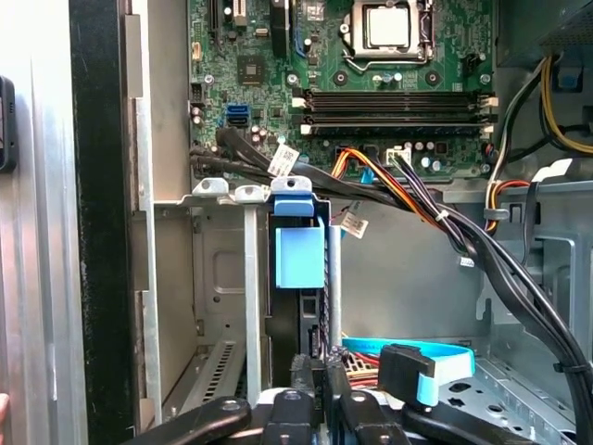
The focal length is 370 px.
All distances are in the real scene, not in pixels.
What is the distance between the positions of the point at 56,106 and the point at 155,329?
0.835ft

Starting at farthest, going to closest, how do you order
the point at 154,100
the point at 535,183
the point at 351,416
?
the point at 535,183 > the point at 154,100 > the point at 351,416

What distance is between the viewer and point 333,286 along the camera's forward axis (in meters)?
0.17

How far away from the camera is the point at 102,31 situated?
0.13 m

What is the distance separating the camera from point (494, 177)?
11.34 inches

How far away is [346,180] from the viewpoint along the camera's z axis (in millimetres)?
270

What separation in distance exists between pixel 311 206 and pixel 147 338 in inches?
3.35

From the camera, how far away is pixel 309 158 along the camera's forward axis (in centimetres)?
29.3

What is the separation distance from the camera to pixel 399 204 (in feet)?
0.82

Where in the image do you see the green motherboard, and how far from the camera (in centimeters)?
(389,83), 29.3 centimeters

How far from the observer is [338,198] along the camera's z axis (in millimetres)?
251

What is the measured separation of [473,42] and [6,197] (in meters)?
0.41

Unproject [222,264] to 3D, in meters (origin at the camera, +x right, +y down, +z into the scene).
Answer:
(-0.063, 0.032, 0.311)

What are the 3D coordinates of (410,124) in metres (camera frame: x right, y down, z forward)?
(0.083, -0.074, 0.265)

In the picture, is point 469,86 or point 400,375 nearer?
point 400,375

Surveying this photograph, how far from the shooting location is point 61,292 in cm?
31.2

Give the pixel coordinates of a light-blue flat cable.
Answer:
(453,367)

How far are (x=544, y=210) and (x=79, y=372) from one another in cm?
38.6

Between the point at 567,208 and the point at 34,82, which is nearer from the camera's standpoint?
the point at 567,208
